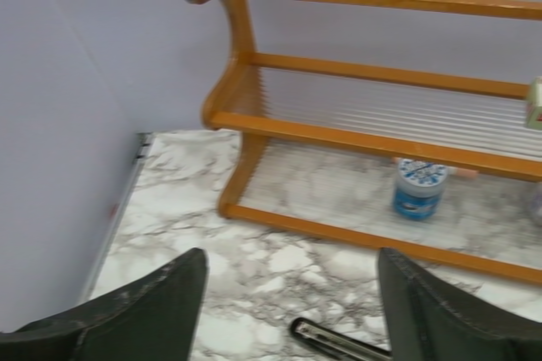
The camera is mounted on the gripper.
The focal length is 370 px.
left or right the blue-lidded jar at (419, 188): right
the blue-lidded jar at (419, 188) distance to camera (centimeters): 46
